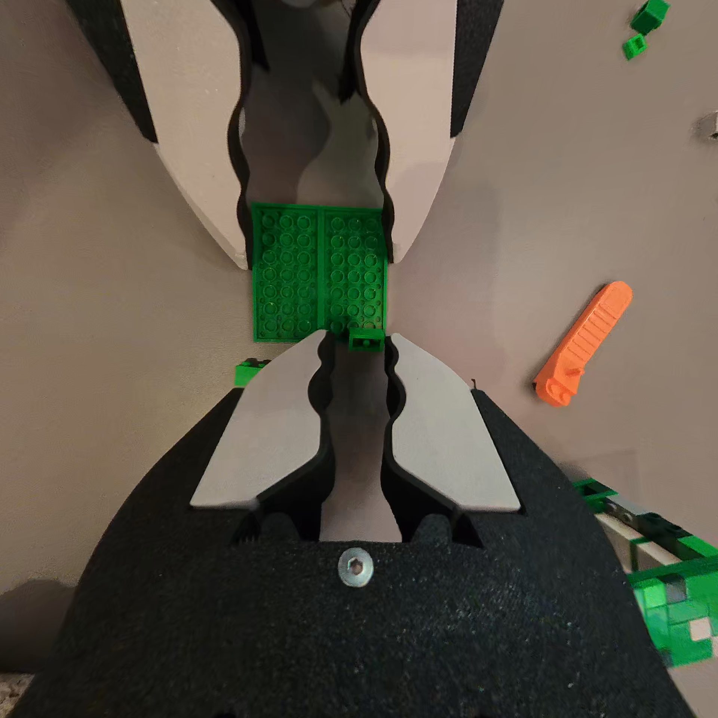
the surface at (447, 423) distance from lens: 8.1 cm
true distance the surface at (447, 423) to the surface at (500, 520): 2.6 cm
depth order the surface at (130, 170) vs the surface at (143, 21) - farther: the surface at (130, 170)
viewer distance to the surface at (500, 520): 6.0 cm
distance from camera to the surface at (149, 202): 14.2 cm
